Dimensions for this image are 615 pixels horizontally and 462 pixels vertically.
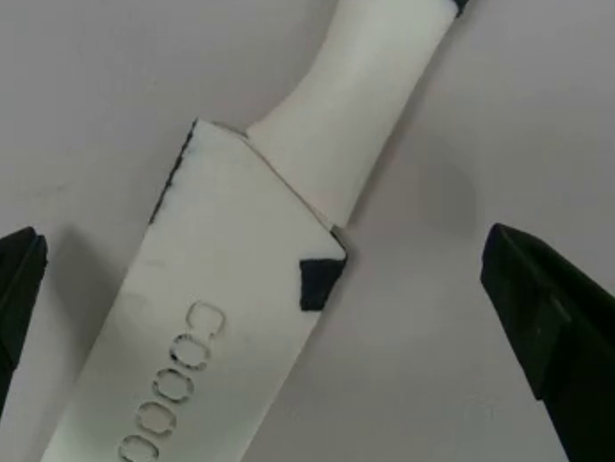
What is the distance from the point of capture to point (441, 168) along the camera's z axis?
118 mm

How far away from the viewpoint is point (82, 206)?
0.112 metres

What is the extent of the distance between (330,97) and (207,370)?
0.193 ft

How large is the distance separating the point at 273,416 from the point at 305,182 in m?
0.053

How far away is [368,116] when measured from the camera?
11.1 centimetres

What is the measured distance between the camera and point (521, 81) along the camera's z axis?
115 millimetres

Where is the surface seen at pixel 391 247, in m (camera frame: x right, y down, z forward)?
(0.016, 0.004, 0.121)

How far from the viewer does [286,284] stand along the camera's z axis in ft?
0.377

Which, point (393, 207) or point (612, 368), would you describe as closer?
point (612, 368)

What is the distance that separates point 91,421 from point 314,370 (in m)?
0.049

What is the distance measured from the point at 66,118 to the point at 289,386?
7.2 centimetres

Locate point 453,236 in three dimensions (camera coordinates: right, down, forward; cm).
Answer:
(2.9, 0.1, 12.1)

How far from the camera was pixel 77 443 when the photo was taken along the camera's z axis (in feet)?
0.382

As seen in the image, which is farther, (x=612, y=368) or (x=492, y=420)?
(x=492, y=420)

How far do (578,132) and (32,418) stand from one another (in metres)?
0.129

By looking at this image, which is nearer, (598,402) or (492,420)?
(598,402)

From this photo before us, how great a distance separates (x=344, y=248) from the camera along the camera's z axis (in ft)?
0.395

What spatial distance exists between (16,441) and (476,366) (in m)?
0.104

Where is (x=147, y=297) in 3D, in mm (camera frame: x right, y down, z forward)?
(-32, 13, 112)

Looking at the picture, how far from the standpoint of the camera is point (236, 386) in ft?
0.389

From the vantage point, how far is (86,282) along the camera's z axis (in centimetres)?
11.7
